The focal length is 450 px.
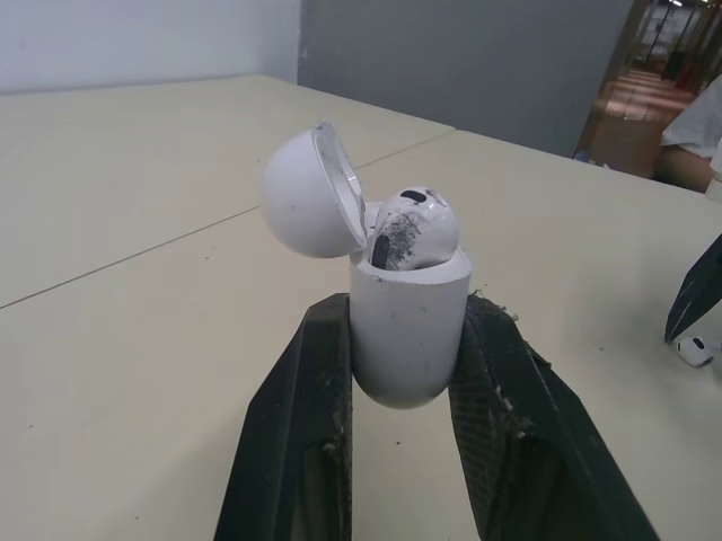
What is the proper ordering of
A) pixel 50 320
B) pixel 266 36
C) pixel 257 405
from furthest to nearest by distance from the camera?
pixel 266 36 → pixel 50 320 → pixel 257 405

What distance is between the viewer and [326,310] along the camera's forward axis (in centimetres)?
7.8

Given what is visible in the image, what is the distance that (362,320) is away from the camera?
75mm

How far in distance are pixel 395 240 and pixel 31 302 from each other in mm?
227

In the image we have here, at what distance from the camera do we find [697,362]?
240 mm

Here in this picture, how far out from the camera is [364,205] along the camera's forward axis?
75mm

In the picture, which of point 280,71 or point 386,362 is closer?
point 386,362

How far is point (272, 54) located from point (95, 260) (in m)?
0.71

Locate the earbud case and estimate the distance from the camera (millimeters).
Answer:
[408, 360], 74 millimeters

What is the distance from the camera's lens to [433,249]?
0.229ft

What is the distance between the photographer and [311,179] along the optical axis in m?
0.07

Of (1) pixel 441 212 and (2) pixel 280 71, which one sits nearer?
(1) pixel 441 212

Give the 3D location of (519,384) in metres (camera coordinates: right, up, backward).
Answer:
(0.023, -0.017, -0.064)

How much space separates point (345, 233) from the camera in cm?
6.9

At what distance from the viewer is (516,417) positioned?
61 mm

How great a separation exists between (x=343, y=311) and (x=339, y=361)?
13 millimetres

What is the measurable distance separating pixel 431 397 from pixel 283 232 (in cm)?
3.9

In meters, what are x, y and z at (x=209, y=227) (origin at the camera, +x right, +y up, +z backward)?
(-0.105, 0.030, -0.305)
